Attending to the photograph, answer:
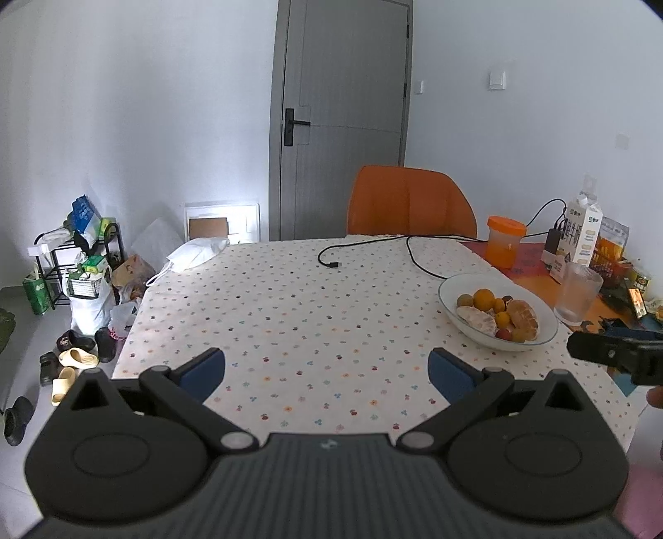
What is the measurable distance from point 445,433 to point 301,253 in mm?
597

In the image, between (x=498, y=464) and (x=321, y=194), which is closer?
(x=498, y=464)

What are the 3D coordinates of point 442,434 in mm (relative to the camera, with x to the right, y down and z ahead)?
(26, 36, 60)

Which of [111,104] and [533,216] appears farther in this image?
[111,104]

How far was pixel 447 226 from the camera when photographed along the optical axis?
993mm

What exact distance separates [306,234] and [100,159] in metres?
1.45

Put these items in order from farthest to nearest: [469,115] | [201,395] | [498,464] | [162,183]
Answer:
1. [162,183]
2. [469,115]
3. [201,395]
4. [498,464]

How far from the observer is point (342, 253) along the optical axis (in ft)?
2.16

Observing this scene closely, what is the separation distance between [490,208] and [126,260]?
2119 millimetres

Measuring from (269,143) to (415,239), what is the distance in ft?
4.14

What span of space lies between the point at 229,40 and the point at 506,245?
1.76 metres

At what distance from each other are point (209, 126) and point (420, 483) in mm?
1878

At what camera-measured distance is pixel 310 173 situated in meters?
1.81

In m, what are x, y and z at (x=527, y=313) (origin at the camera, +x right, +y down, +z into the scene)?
(0.294, 0.054, 0.385)

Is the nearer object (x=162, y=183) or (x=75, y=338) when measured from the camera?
(x=75, y=338)

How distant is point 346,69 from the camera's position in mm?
1565

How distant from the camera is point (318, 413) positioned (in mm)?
286

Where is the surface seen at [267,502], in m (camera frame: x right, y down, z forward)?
(-0.010, 0.038, 0.041)

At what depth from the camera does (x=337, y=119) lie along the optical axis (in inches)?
66.88

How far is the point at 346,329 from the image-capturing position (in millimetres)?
417

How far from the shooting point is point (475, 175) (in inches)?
50.54

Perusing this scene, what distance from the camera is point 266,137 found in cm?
165.5

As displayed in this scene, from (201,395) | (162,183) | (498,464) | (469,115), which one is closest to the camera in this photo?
(498,464)
